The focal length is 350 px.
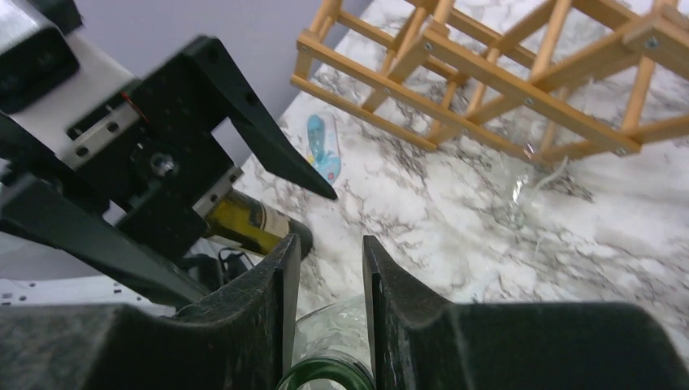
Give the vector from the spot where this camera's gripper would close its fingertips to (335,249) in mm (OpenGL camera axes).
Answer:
(-12, -62, -401)

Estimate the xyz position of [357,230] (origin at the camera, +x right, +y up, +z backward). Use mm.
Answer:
(18, -51, -541)

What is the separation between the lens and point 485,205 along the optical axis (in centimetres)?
45.8

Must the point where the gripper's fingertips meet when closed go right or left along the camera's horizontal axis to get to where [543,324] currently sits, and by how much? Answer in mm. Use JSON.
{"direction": "right", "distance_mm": 24}

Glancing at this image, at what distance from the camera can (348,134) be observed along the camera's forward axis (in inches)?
24.51

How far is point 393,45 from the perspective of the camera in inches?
19.96

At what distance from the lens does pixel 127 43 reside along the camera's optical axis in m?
0.552

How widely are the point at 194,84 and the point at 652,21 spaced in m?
0.275

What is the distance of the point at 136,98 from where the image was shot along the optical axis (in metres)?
0.194

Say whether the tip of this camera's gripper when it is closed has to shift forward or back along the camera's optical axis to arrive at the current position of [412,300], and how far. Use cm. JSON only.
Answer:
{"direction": "back", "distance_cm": 7.0}

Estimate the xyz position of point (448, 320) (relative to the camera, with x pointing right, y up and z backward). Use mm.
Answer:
(10, -12, -34)

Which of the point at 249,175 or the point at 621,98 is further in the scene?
the point at 249,175

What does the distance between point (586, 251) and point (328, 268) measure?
1.104 feet

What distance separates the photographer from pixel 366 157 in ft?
1.923

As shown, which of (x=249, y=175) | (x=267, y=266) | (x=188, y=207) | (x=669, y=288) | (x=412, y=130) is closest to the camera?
(x=267, y=266)

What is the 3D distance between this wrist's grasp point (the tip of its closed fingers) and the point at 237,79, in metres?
0.128

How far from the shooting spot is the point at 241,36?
0.650 meters

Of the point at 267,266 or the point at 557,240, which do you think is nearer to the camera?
the point at 267,266

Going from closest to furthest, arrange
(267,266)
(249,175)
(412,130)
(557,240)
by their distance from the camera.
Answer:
(267,266)
(557,240)
(412,130)
(249,175)

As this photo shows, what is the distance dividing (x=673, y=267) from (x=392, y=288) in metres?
0.404

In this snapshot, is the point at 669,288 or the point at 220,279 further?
the point at 220,279

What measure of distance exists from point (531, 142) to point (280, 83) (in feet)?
1.697

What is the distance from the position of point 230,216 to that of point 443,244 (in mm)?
278

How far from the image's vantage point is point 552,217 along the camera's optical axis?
413 mm

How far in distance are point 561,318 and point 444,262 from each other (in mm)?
445

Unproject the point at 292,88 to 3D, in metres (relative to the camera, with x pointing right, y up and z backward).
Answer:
(-0.117, 0.236, -0.768)

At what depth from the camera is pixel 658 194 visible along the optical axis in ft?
1.213
